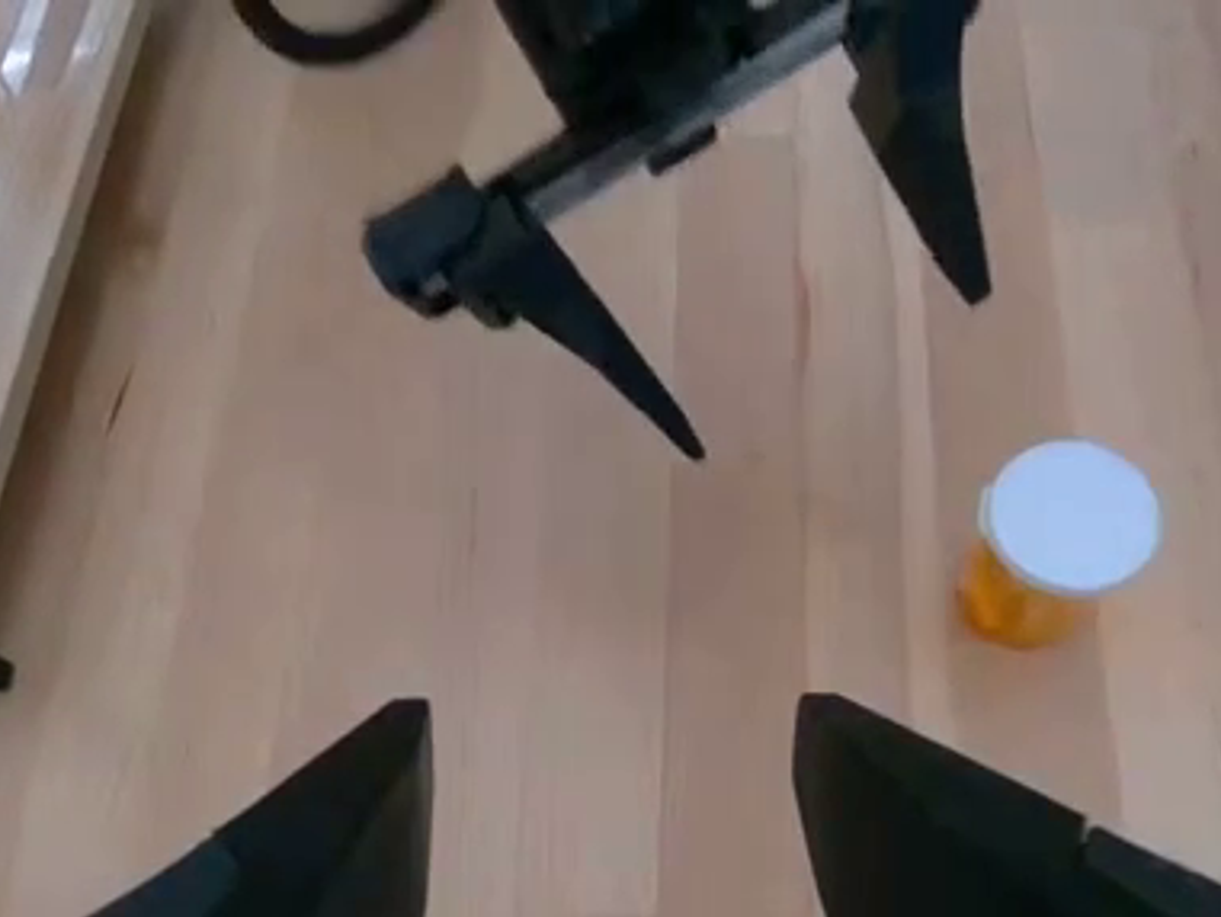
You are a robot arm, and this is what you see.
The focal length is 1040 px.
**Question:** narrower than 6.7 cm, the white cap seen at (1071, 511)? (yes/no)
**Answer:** yes

